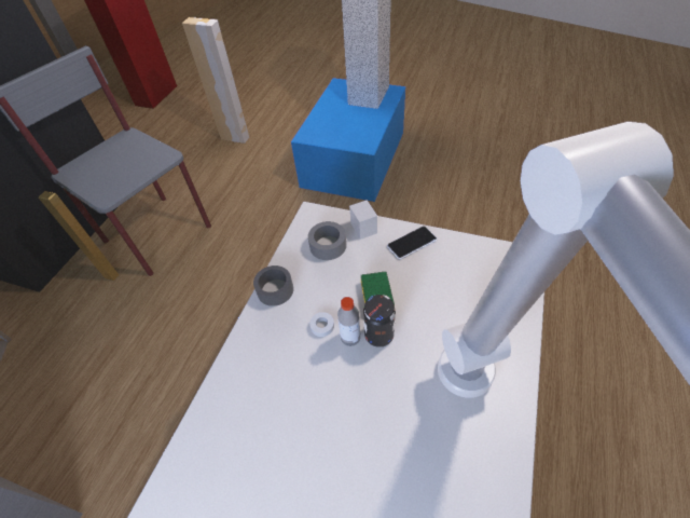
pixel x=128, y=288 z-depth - 2.06 metres
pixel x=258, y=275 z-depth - 1.17 metres
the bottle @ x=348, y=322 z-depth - 0.99 metres
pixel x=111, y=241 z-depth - 2.26 metres
